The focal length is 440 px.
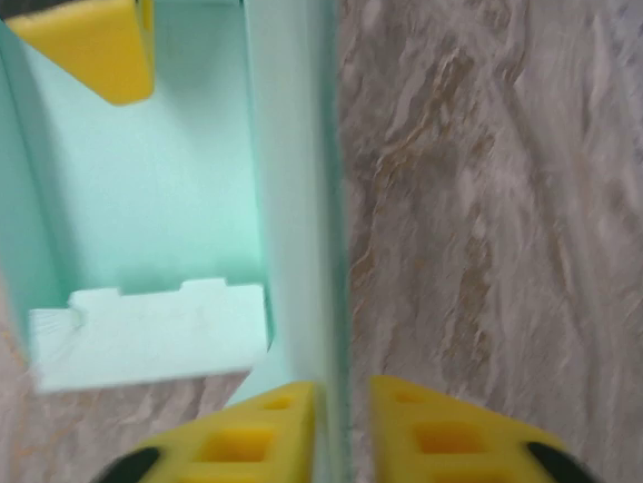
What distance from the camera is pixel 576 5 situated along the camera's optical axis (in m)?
0.403

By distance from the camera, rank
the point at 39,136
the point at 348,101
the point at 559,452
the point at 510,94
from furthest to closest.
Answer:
the point at 510,94 > the point at 348,101 > the point at 39,136 > the point at 559,452

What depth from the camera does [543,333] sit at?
1.147 ft

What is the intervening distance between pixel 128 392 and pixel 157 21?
0.195m

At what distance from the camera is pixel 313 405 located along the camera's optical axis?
0.084 m

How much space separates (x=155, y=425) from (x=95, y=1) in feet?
0.720

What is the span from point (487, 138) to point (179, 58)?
0.257 meters

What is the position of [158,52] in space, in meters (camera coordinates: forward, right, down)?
(0.186, -0.070, -0.081)

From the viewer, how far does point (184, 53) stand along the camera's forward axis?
18.7cm

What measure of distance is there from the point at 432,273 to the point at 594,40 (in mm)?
297

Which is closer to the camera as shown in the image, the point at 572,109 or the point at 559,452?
the point at 559,452

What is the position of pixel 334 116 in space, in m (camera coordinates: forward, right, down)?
(0.309, 0.009, -0.090)

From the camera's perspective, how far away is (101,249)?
206 mm

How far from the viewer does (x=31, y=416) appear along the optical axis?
23.5 centimetres

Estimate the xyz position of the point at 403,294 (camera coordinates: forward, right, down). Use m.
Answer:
(0.312, 0.059, 0.038)

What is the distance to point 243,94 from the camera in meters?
0.195

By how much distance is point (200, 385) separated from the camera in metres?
0.263

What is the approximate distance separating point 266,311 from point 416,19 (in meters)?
0.272

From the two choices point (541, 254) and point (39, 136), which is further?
point (541, 254)

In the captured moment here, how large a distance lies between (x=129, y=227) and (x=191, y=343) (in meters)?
0.062

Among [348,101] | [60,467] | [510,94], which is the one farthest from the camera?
[510,94]

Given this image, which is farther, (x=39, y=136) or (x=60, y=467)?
(x=60, y=467)

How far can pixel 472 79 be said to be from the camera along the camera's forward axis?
0.352 m
